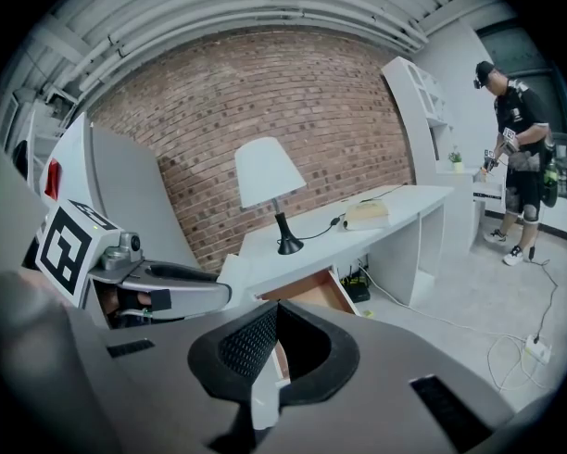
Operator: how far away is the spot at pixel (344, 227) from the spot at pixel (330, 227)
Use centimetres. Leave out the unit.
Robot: 7
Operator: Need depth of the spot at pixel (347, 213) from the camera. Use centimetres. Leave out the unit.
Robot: 53
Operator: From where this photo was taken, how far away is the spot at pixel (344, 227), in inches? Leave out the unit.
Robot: 19
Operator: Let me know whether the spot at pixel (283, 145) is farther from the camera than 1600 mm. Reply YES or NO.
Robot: NO
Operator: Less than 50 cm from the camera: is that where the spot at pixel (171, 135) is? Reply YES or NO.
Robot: NO
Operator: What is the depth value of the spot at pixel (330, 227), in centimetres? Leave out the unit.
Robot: 55
